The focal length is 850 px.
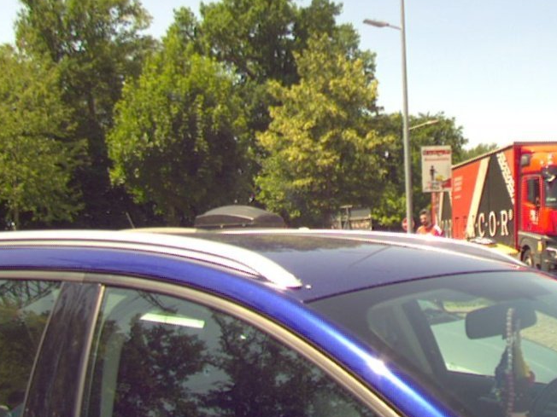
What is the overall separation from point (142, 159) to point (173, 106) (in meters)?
2.70

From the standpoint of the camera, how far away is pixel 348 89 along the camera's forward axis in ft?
80.6

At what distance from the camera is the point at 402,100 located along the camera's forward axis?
2722 cm

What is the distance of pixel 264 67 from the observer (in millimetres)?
71401

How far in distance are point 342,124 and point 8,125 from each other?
12970 mm

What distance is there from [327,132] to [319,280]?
22.2 m

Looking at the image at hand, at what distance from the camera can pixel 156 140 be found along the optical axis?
3415cm

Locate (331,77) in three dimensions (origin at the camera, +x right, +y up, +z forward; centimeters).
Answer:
(155, 370, 2481)

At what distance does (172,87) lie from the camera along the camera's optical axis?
34.7 m

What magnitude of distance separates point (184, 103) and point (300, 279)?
33.5m

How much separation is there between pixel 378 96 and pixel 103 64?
1219 inches

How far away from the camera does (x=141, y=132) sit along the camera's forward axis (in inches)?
1366

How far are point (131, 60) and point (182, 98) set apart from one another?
89.0 feet

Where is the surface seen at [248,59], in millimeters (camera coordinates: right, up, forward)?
(-2517, 11905, 70353)

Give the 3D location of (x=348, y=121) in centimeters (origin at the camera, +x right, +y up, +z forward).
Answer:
(200, 243, 2458)

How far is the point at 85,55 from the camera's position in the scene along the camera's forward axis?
48.2 m

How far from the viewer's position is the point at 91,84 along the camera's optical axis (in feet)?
152

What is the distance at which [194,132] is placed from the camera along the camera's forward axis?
3520cm
